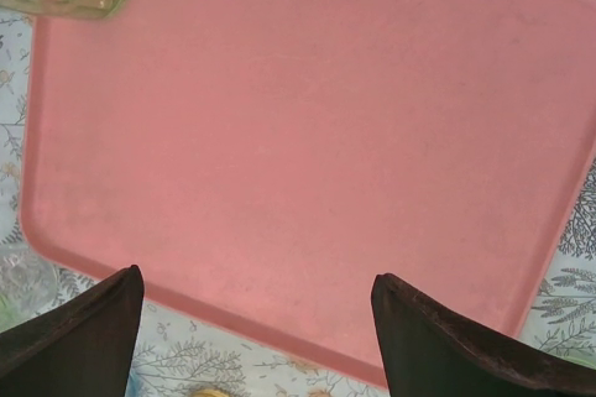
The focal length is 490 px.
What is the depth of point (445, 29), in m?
0.281
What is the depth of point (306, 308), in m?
0.348
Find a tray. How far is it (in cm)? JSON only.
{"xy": [322, 135], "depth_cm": 31.8}
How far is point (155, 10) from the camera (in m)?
0.336
